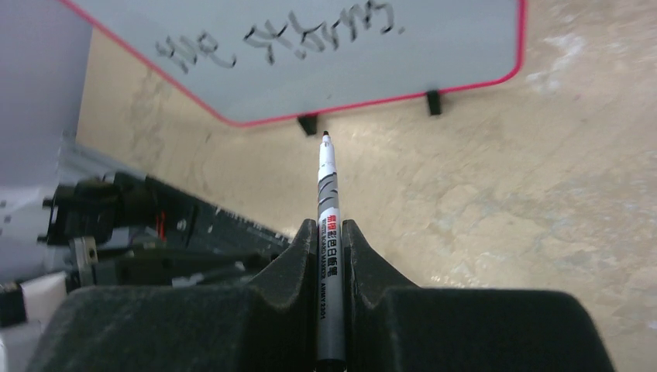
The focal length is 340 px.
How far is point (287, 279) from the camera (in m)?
0.082
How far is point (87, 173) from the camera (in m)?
0.631
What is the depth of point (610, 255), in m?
0.300
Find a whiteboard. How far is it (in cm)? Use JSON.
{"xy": [270, 60], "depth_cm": 31.8}
